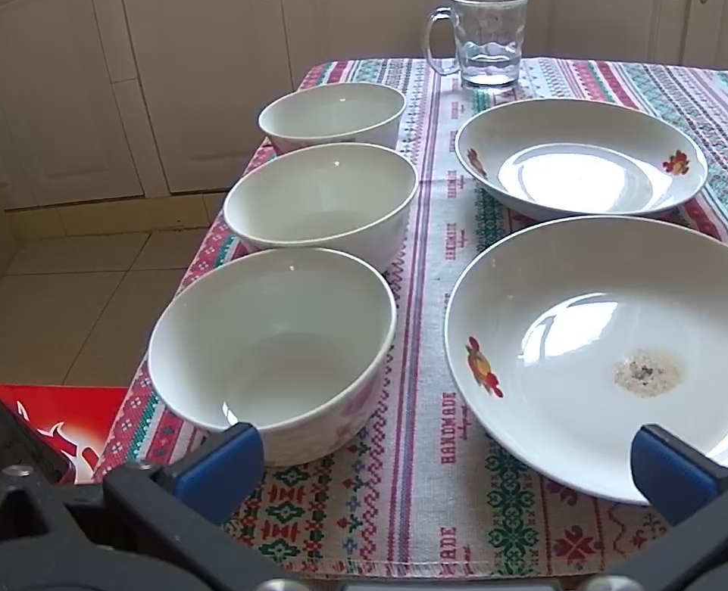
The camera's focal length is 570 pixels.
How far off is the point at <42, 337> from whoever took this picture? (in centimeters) ~118.9 cm
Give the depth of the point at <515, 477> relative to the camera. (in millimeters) ~217 mm
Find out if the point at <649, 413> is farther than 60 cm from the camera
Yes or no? no
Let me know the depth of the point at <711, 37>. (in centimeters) ~92.2 cm
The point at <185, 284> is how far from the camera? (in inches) ~13.9 in
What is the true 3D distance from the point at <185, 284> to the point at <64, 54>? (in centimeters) ~114.6 cm
